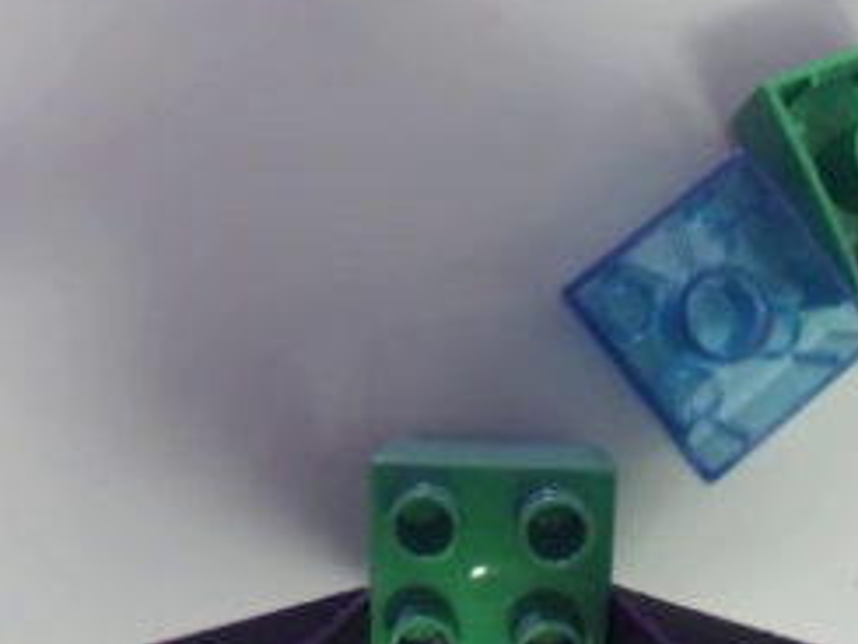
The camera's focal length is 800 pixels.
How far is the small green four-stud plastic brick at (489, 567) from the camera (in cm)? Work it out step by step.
Actual span ≈ 2.9 cm
Endpoints: (369, 567), (611, 567)
Span in pixels = 611 - 369 = 242 px
Distance = focal length * actual span / span in pixels = 800 * 2.9 / 242 = 9.6 cm
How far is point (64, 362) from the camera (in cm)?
12.5
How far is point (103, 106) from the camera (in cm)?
12.2
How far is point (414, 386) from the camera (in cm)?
12.3
